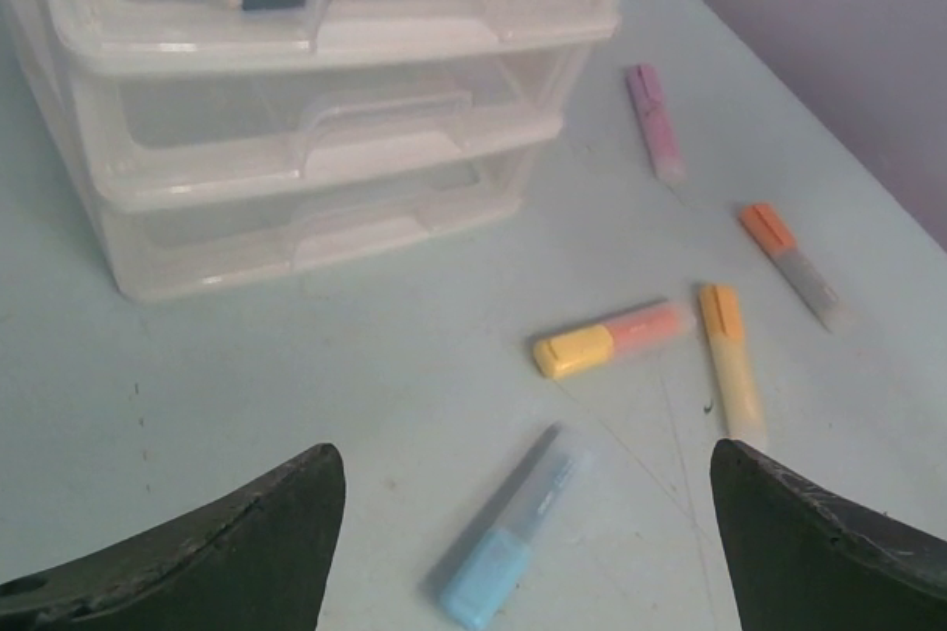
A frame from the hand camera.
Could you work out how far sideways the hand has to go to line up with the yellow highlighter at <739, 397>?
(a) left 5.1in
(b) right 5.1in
b
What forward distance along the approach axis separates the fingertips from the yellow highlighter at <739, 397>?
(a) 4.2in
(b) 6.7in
b
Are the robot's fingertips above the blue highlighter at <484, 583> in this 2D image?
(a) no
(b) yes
b
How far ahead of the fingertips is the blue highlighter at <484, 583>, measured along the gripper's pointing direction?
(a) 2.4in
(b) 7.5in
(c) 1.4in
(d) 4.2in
c
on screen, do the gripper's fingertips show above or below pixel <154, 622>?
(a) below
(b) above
b
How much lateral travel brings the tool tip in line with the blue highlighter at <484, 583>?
Left 0.7in.
